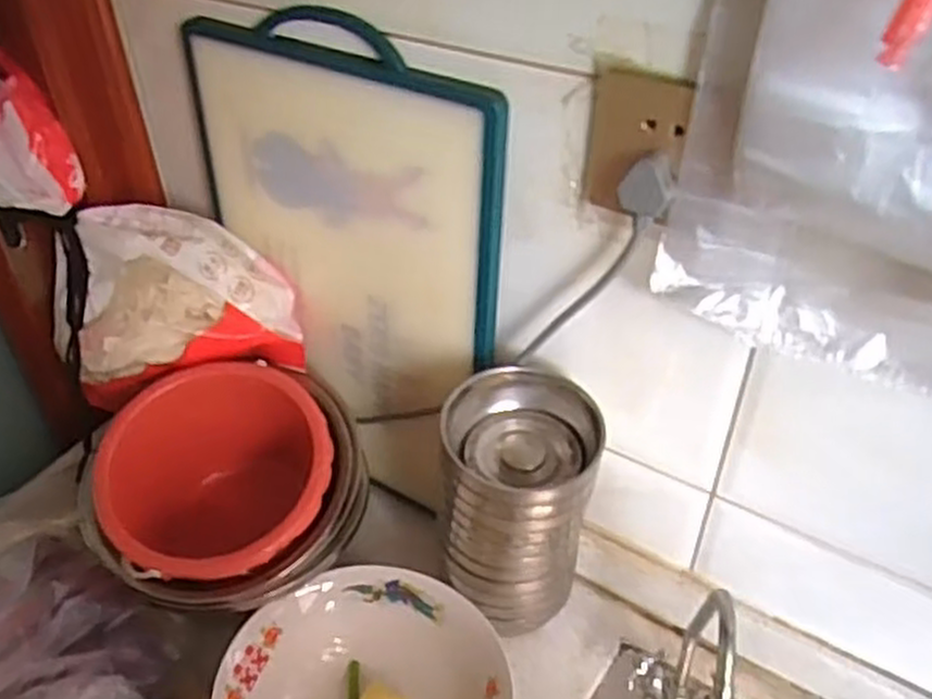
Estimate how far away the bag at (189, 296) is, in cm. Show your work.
Opposite edges: (78, 337), (302, 335)
Real size ≈ 20.0 cm
Apparent size = √((302 - 78)² + (337 - 335)²) = 224 px
Focal length ≈ 860 px
Distance from the camera = focal length × real size / apparent size = 860 × 20.0 / 224 = 76.8 cm
